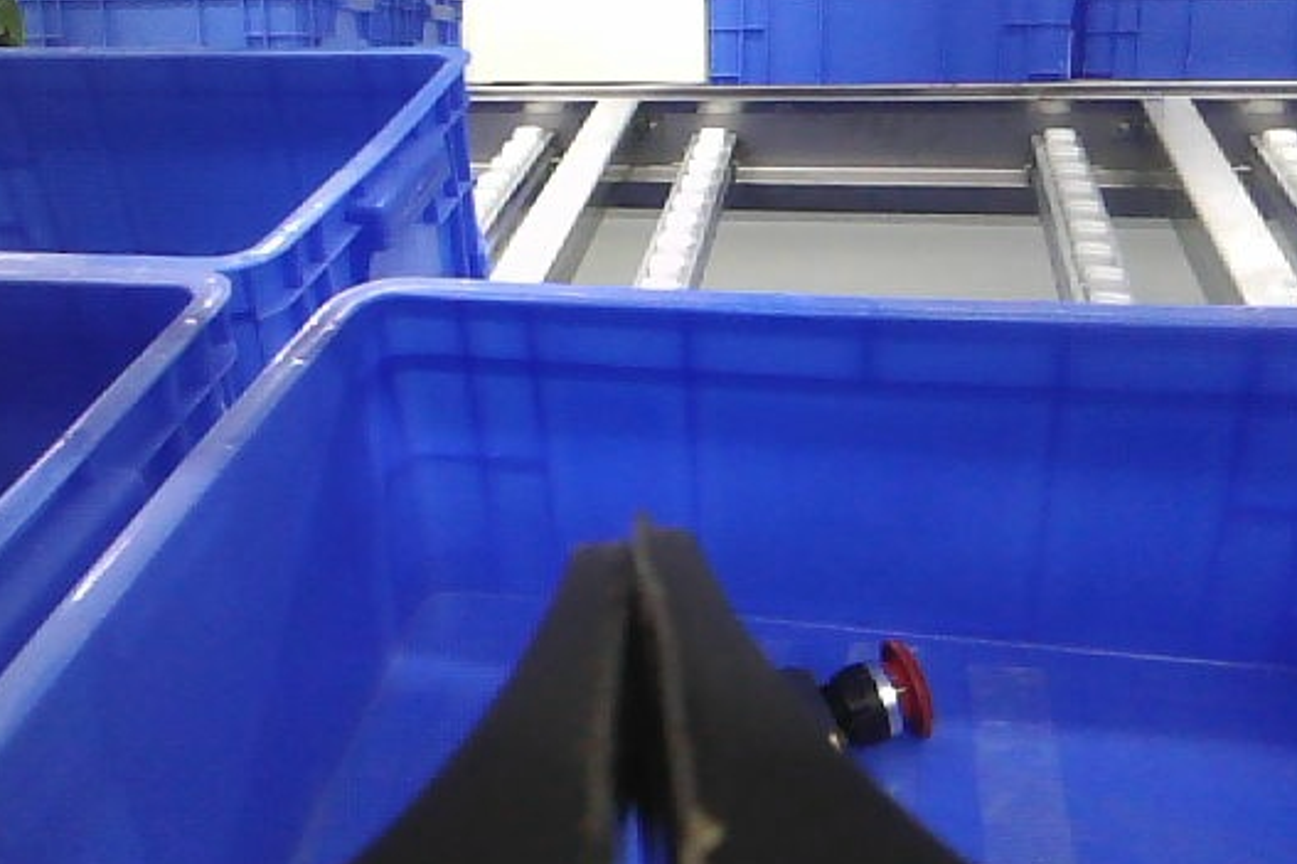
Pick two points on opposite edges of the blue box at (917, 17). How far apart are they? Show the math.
Physical size ≈ 36.6 cm
Edges: (710, 20), (1072, 15)
Size in the image = √((1072 − 710)² + (20 − 15)²) = 362 px
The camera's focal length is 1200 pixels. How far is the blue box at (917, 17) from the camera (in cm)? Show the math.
Depth = focal length × physical size ÷ size in the image = 1200 × 36.6 ÷ 362 = 121.3 cm
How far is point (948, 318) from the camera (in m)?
0.43
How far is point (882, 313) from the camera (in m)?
0.43
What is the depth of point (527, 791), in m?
0.07
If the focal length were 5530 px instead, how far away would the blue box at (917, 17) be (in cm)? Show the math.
Depth = focal length × physical size ÷ size in the image = 5530 × 36.6 ÷ 362 = 559.1 cm
